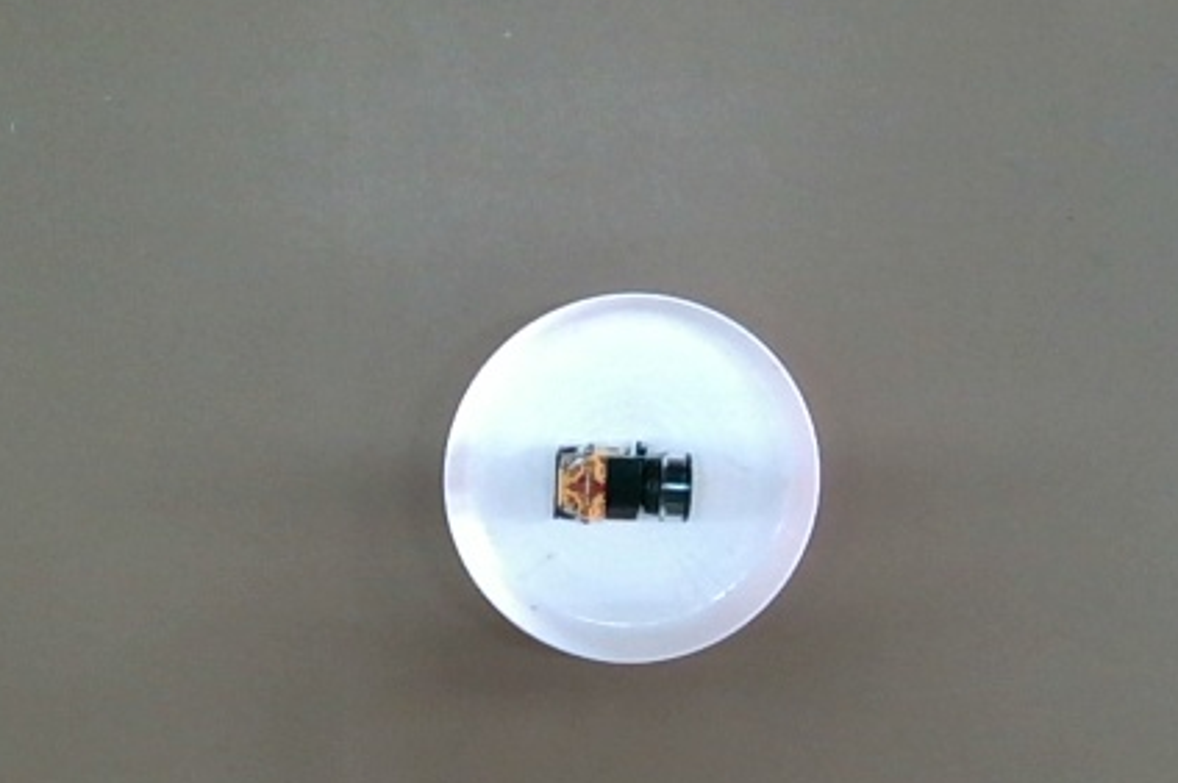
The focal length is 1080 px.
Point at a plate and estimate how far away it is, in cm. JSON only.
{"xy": [609, 376], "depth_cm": 53.2}
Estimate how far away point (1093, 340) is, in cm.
53.2
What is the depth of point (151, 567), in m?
0.550
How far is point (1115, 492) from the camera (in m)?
0.546
